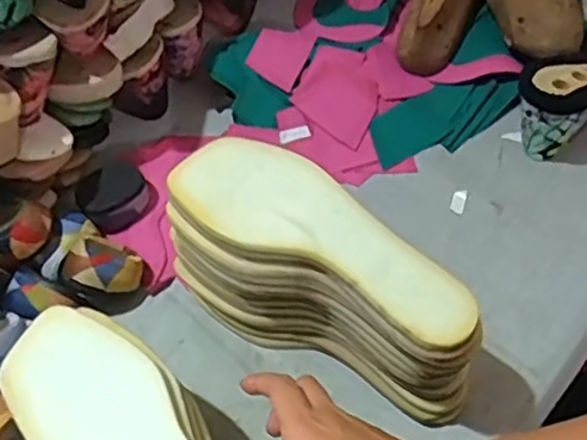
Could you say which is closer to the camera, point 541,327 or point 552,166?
point 541,327

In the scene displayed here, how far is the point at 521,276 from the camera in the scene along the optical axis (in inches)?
23.74

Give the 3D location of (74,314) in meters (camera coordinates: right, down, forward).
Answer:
(-0.139, 0.060, 0.462)

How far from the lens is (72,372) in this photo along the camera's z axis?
43.9 cm

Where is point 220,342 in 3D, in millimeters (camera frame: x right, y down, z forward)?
(-61, 103, 599)

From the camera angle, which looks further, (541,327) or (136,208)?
(136,208)

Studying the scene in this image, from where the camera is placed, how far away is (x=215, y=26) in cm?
78.3

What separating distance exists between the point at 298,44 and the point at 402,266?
0.371 m

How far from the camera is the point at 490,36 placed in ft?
2.418

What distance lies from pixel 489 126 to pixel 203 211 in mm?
328

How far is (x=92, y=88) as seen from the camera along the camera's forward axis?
62.7cm

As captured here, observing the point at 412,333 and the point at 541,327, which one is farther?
the point at 541,327

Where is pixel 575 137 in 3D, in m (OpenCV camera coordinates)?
(0.264, -0.077, 0.662)

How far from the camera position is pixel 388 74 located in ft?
2.376

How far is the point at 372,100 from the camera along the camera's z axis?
71.0 cm

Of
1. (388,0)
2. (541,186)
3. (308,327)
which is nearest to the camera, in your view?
(308,327)

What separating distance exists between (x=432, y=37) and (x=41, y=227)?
398mm

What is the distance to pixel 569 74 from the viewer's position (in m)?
0.620

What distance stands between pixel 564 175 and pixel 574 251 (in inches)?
3.06

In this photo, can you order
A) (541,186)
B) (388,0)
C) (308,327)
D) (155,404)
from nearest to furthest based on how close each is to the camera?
(155,404)
(308,327)
(541,186)
(388,0)

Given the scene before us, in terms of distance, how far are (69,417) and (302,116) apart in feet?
1.229

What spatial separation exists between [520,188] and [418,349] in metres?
0.274

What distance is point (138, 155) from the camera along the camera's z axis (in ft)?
2.321
